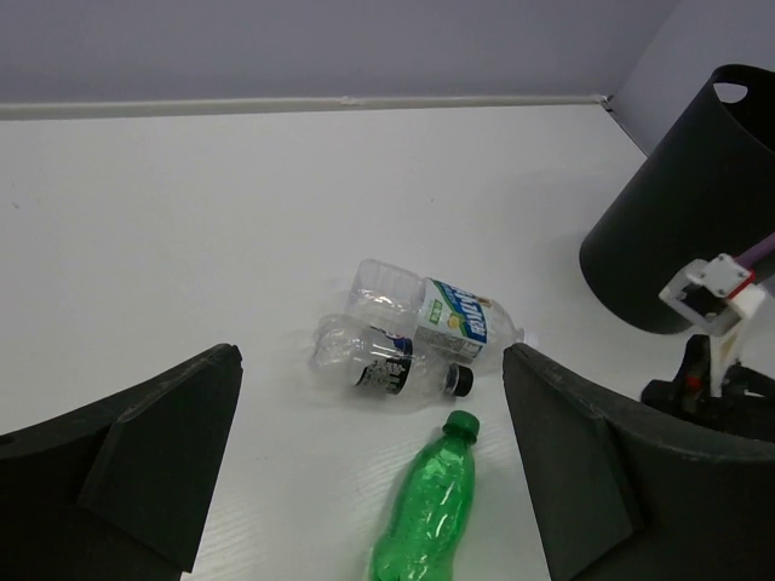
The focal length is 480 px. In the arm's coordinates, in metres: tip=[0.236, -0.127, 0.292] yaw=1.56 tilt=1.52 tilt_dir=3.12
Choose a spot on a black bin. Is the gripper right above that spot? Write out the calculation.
Black bin: at (698, 200)
Going straight down, the gripper lands at: (305, 523)
Error right in the picture ≈ 0.338 m
Error up in the picture ≈ 0.270 m
Picture right, in the arm's axes = (cos(yaw), sin(yaw)) = (cos(1.56), sin(1.56)) = (0.011, 1.000)
Picture up, in the arm's axes = (-sin(yaw), cos(yaw)) = (-1.000, 0.011)
Move = error right × picture right + error up × picture up = 0.338 × (0.011, 1.000) + 0.270 × (-1.000, 0.011) = (-0.266, 0.341) m
Goal = tip + move = (0.236, -0.127) + (-0.266, 0.341) = (-0.030, 0.214) m
Distance to move = √((-0.266)² + 0.341²) = 0.432 m
Lined up (within 0.02 m)? 0.432 ≥ 0.02, so no
